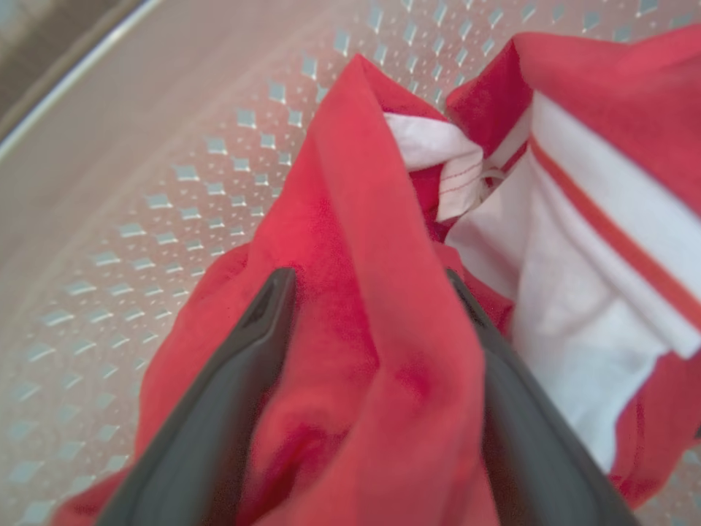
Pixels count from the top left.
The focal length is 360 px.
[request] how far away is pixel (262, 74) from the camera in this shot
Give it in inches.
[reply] approximately 4.0 inches
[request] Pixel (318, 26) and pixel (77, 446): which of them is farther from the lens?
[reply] pixel (77, 446)
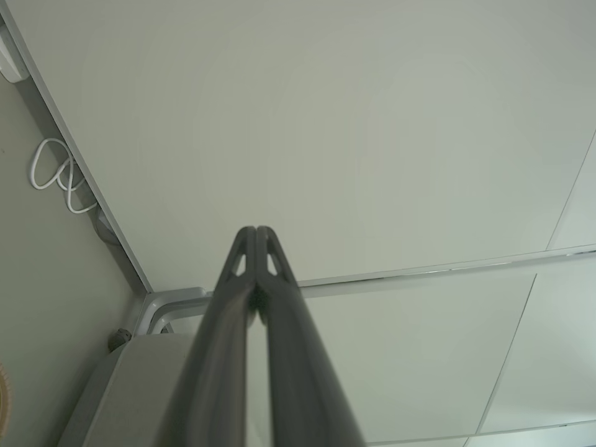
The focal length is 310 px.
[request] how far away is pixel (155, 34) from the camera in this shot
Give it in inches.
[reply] approximately 20.7 inches
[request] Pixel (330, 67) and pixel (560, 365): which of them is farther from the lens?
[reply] pixel (560, 365)
